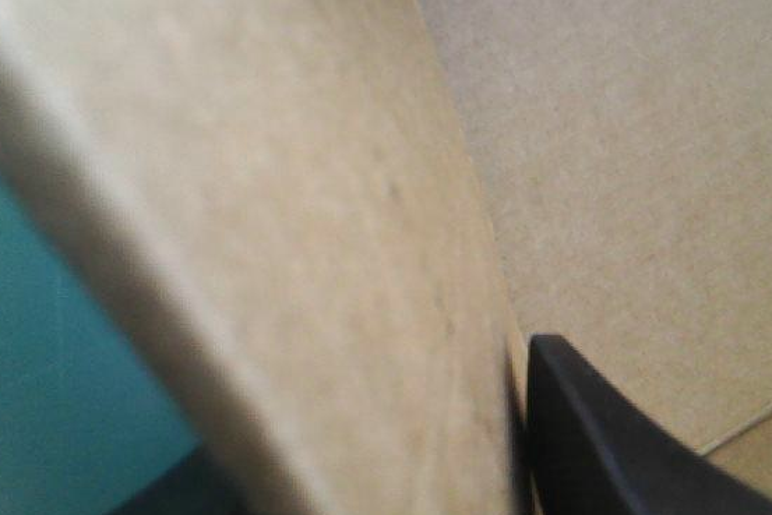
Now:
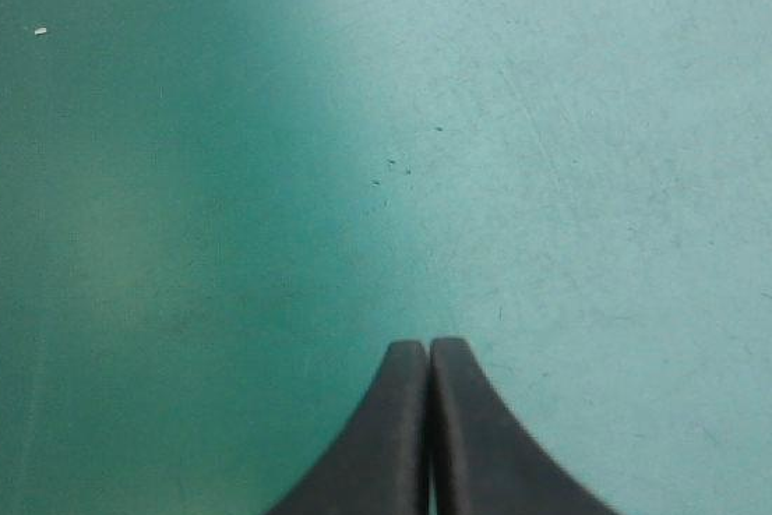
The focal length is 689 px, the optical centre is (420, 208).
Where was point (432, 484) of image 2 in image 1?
on the gripper
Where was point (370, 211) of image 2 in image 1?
out of view
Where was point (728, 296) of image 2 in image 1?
out of view
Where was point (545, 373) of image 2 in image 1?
out of view
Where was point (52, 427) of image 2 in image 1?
out of view
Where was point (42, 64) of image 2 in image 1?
out of view
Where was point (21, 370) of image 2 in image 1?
out of view
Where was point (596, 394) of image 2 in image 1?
out of view
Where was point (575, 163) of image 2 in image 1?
out of view
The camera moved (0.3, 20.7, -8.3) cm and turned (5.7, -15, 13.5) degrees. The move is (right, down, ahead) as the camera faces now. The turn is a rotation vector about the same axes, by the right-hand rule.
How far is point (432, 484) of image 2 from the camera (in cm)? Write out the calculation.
Same point in image 1: it moves with the camera, so can't triangulate
Estimated depth ≈ 10.9 cm
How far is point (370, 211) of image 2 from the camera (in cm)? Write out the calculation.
Same point in image 1: out of view, so can't triangulate
Estimated depth ≈ 33.0 cm
